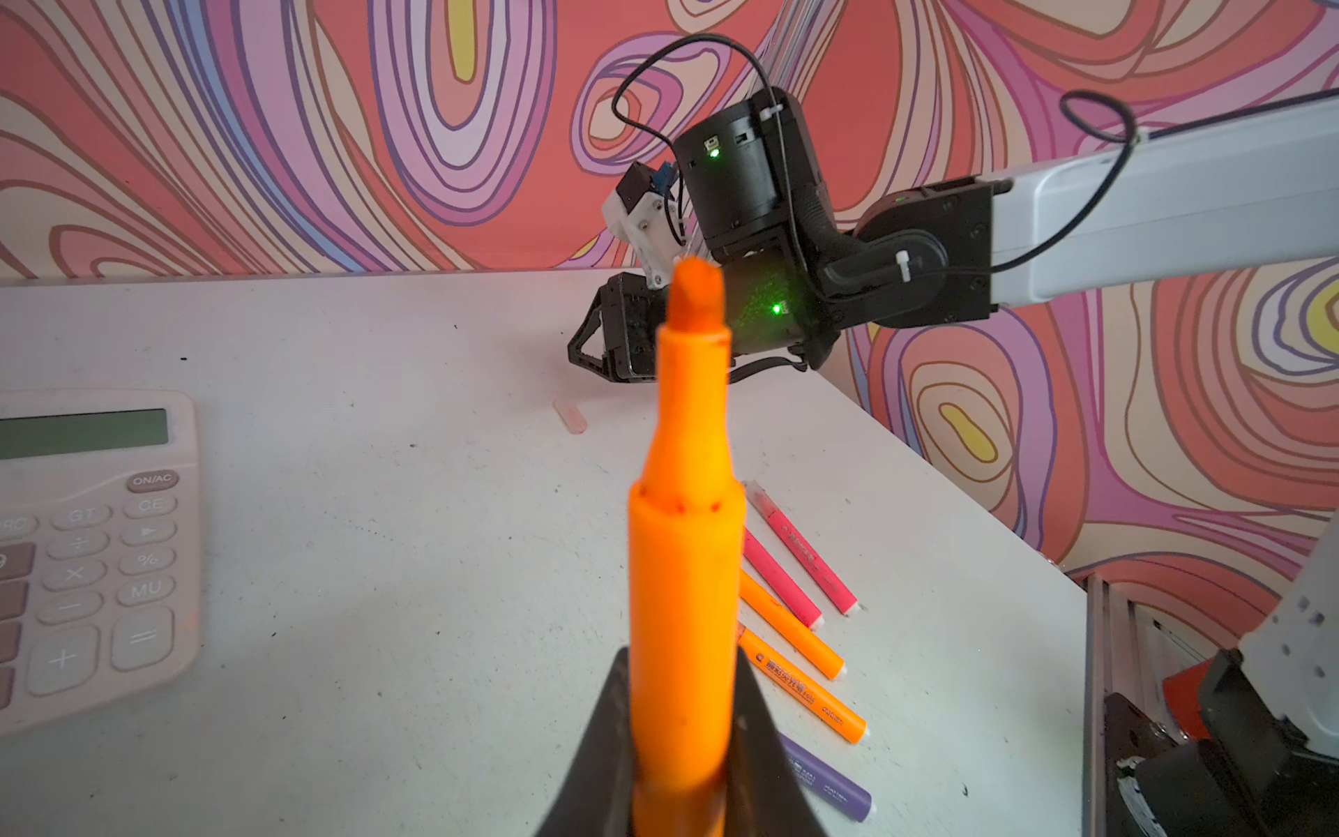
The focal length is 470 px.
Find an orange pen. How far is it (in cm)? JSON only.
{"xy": [685, 503], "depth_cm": 5.6}
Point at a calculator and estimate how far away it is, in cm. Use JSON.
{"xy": [132, 498], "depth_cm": 22.9}
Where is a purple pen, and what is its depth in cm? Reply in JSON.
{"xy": [844, 794], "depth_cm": 27.3}
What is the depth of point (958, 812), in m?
0.301
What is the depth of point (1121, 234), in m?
0.208
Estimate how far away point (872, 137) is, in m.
0.659
